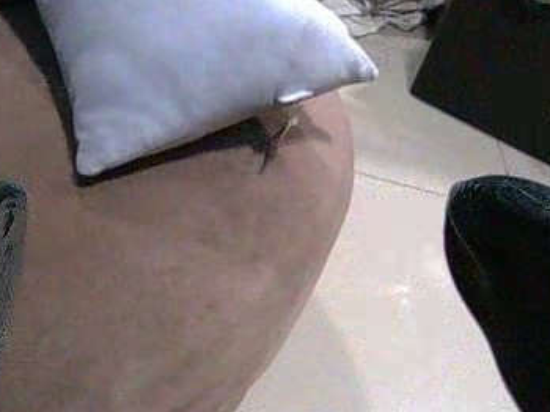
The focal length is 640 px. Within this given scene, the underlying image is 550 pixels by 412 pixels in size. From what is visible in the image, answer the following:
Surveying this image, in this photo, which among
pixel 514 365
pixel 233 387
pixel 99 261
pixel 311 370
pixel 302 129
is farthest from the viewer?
pixel 311 370

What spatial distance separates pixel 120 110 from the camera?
49.5 centimetres

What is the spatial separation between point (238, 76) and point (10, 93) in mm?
239

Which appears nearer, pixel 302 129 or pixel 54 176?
pixel 54 176

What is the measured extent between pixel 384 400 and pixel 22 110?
64.7 cm

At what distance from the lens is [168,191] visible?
545 mm

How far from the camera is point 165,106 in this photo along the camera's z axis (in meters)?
0.506

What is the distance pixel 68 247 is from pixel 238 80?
0.192 m

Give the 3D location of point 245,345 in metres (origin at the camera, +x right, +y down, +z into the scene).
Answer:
(-0.026, 0.113, 0.540)

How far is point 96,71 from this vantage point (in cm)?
49.8

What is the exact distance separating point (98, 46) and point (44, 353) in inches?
9.54

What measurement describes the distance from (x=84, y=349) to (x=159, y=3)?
0.910 ft

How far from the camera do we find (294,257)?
1.913 feet

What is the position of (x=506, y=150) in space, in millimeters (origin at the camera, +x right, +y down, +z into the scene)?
(496, -125, 1459)

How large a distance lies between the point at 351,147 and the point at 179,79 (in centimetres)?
28.3

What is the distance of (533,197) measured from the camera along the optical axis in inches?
3.51

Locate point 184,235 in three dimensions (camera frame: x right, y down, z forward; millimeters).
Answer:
(-75, 23, 526)

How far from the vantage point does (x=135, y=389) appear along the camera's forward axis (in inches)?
18.05

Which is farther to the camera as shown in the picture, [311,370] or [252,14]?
[311,370]

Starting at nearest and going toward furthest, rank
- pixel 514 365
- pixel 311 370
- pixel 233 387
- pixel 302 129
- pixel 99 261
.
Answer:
pixel 514 365 → pixel 99 261 → pixel 233 387 → pixel 302 129 → pixel 311 370

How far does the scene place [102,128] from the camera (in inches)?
19.43

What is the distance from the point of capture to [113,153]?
0.498 metres
